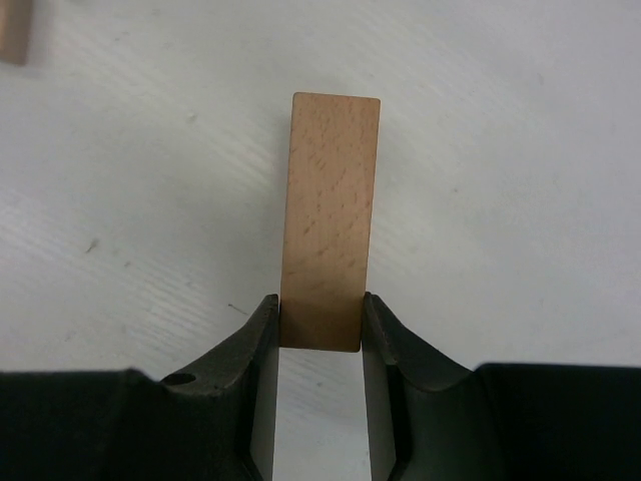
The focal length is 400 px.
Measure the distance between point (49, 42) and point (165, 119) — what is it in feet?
0.156

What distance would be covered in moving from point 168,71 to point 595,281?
0.229 metres

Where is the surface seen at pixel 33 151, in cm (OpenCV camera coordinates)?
(-11.1, -3.6, 14.7)

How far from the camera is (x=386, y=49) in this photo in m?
0.171

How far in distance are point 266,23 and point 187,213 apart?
8.4cm

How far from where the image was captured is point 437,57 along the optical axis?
17.6 cm

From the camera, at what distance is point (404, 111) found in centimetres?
17.6

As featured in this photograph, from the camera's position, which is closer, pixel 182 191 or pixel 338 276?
pixel 338 276

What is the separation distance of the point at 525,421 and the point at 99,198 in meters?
0.164

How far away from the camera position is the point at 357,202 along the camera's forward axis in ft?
0.431

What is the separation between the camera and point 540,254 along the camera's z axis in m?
0.199

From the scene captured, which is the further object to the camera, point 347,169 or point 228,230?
point 228,230

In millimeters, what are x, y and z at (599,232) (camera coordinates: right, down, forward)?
(142, -7, 205)

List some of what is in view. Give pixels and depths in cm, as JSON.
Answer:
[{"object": "pale flat block", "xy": [329, 220], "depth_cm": 13.1}]

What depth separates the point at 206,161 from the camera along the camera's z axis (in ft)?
0.526

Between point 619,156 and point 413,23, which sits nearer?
point 413,23

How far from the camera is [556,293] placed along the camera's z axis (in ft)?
0.667

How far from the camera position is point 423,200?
0.599 ft
